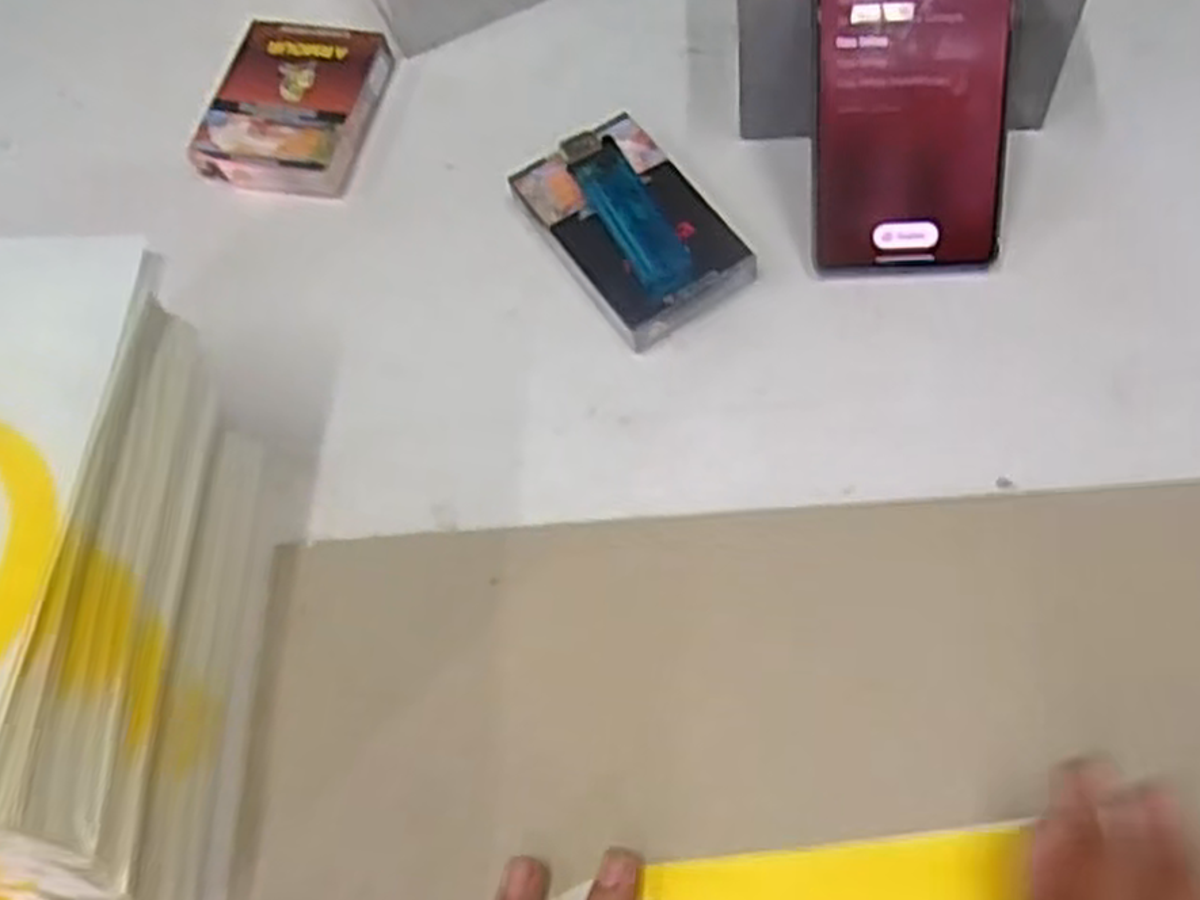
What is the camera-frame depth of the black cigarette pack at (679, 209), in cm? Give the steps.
Opposite edges: (553, 150), (688, 321)
True size across the view ≈ 9.0 cm
Size in the image = √((688 - 553)² + (321 - 150)²) = 218 px
Focal length ≈ 1030 px
Depth = focal length · true size / size in the image = 1030 · 9.0 / 218 = 42.5 cm
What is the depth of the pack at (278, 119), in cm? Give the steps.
Opposite edges: (328, 26), (259, 191)
True size across the view ≈ 8.1 cm
Size in the image = √((328 - 259)² + (191 - 26)²) = 179 px
Depth = focal length · true size / size in the image = 1030 · 8.1 / 179 = 46.6 cm
